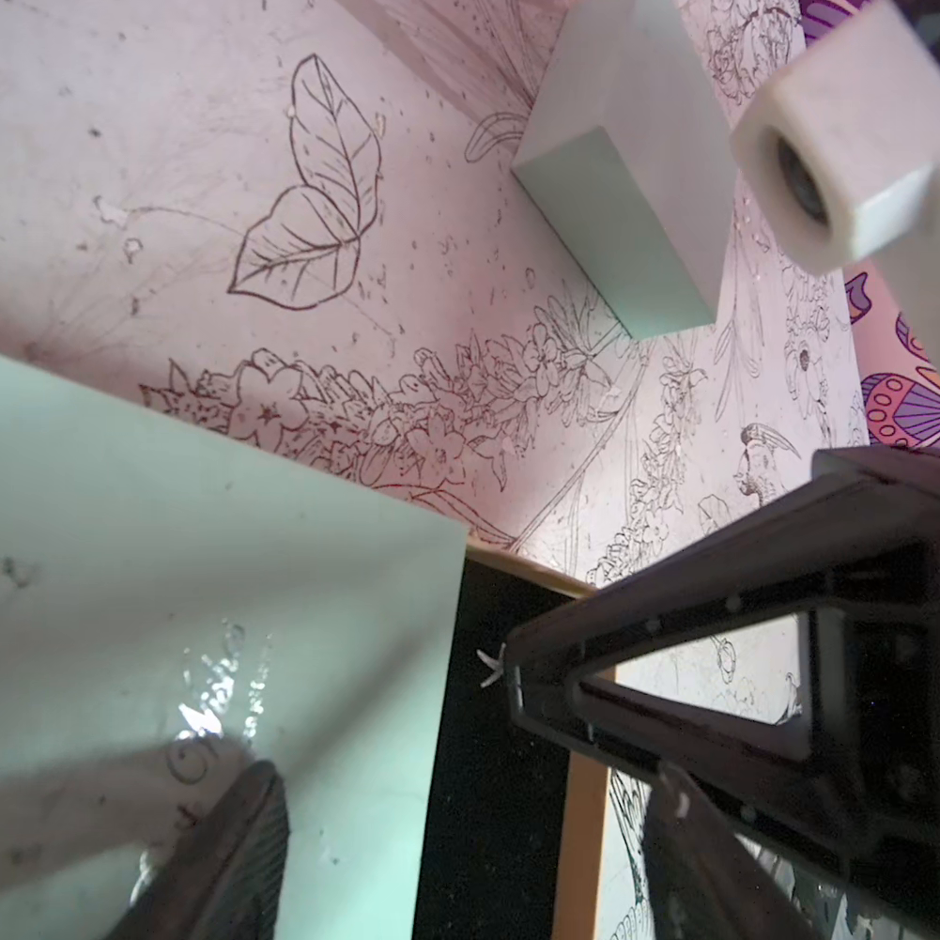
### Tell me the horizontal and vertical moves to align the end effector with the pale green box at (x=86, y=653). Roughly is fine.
5 centimetres to the left; 3 centimetres up.

